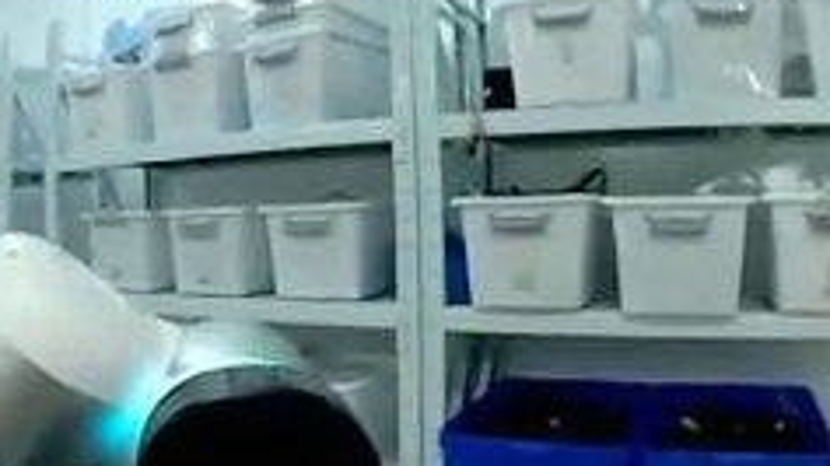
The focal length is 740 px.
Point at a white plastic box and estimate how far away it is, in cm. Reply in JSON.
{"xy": [330, 247], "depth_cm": 174.8}
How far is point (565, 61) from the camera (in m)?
1.434
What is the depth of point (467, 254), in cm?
154.1
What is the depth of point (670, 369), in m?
1.868
